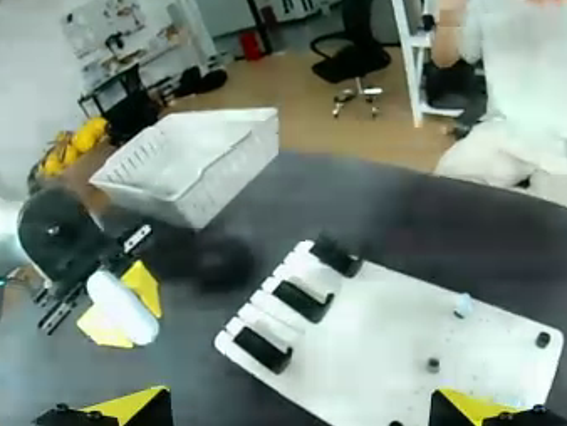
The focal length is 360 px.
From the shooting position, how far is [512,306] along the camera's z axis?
269 millimetres

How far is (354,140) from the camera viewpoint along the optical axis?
211.5 centimetres

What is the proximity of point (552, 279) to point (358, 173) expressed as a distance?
30.4cm

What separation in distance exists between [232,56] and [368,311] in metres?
5.335

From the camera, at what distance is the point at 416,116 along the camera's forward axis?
2023 millimetres

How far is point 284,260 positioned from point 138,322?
0.223 m

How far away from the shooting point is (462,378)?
23.3 cm

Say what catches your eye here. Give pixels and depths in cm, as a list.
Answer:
- held case (121, 309): 19.3 cm
- board (349, 332): 30.2 cm

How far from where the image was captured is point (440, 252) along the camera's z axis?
0.347 m

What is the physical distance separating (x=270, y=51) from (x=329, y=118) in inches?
111.73

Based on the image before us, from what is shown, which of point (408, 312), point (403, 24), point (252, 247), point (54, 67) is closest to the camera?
point (408, 312)

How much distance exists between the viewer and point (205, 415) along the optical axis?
28.7 centimetres

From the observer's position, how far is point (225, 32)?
4.873m

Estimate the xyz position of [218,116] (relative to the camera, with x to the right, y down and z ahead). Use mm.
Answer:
(-128, -193, 680)

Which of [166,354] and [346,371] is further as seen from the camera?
[166,354]

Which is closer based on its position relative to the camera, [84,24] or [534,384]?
[534,384]

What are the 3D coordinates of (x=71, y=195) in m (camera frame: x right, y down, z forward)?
(-0.188, -0.023, 0.277)

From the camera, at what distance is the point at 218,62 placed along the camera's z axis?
16.106ft
